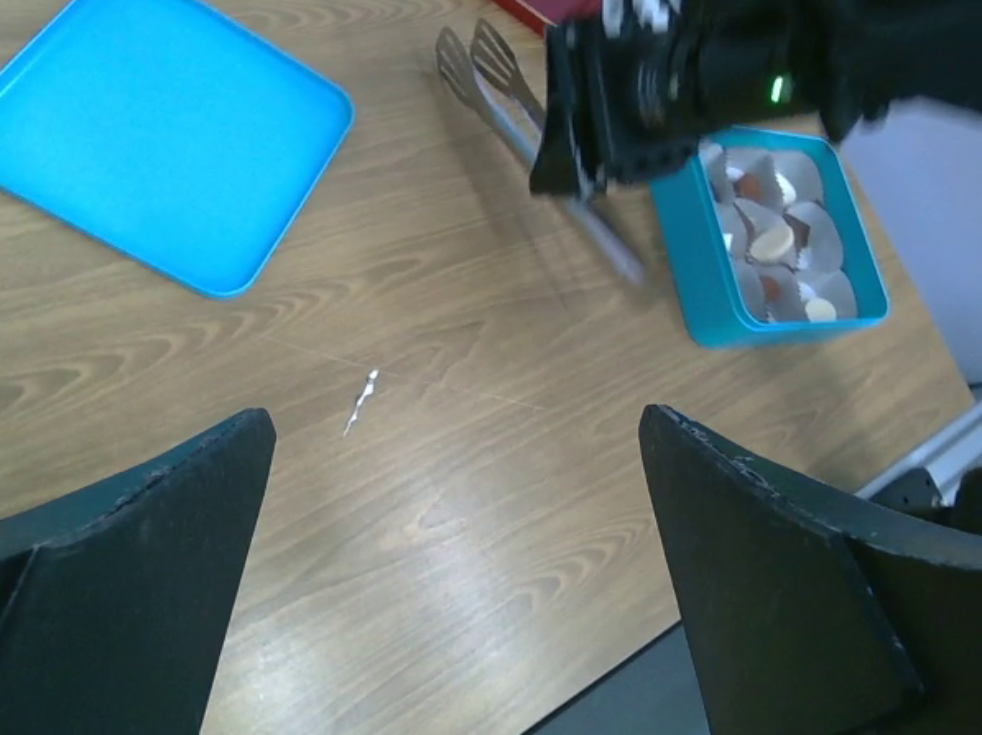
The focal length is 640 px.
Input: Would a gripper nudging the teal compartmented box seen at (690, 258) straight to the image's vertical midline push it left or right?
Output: Left
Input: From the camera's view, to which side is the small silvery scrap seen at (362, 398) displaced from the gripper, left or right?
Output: Left
